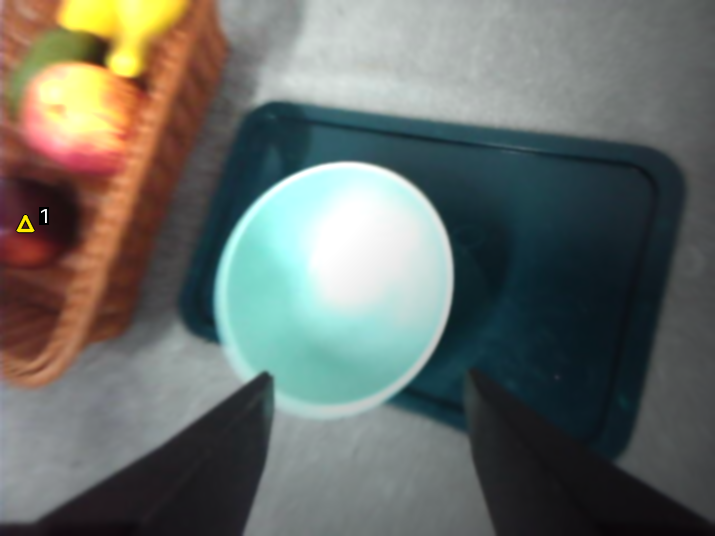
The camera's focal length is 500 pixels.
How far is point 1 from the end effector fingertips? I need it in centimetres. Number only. 30.1
